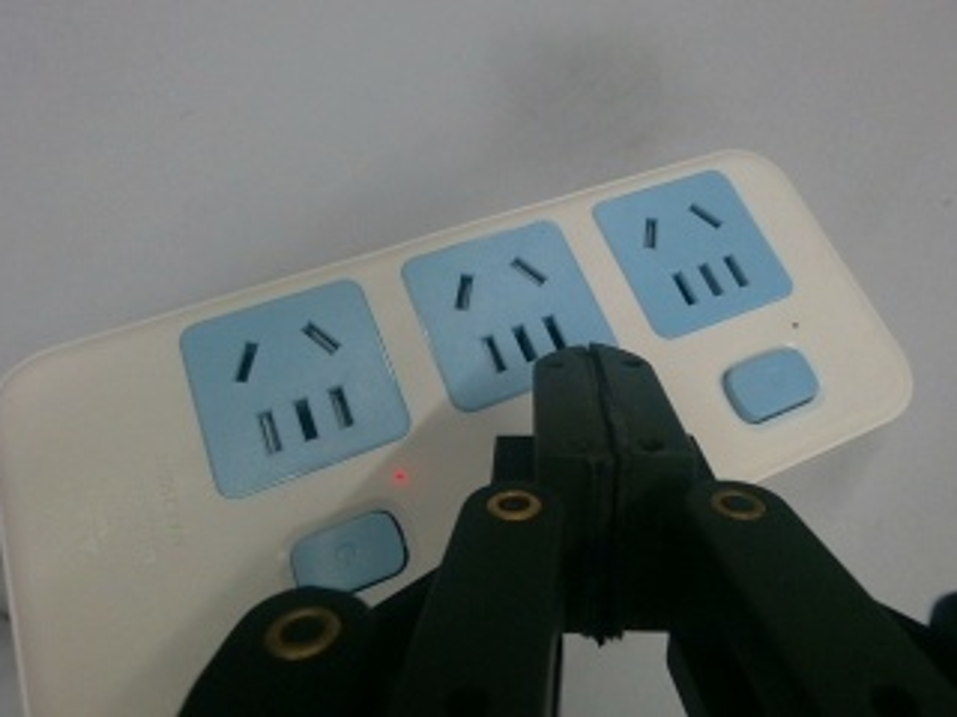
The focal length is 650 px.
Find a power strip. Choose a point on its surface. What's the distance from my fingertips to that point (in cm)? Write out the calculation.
Where the fingertips would meet: pixel (585, 395), depth ~ 11.2 cm
Power strip: pixel (243, 443), depth ~ 11.1 cm
Ahead = object depth - fingertip depth = 11.1 - 11.2 = -0.1 cm
Right of the fingertips ~ -5.9 cm
Down from the fingertips ~ 0.8 cm
Total distance = sqrt(ahead**2 + right**2 + down**2) = sqrt((-0.1)**2 + (-5.9)**2 + 0.8**2) = 6.0 cm
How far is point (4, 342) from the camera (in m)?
0.143
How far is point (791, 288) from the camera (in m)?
0.135
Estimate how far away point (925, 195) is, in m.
0.189
